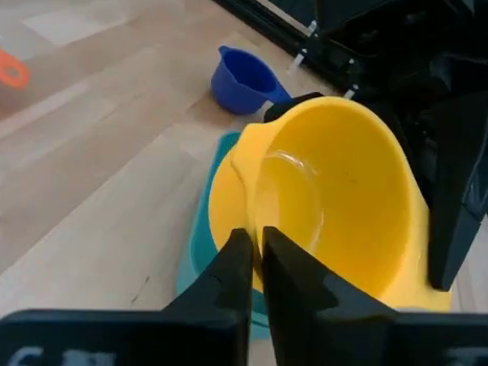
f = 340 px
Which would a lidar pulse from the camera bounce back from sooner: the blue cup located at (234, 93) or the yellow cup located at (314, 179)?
the yellow cup

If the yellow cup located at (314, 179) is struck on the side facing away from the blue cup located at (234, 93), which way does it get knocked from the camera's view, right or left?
left

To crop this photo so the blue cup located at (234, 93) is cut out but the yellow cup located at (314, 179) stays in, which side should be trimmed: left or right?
left

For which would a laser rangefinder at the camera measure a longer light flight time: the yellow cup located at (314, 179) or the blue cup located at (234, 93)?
the blue cup

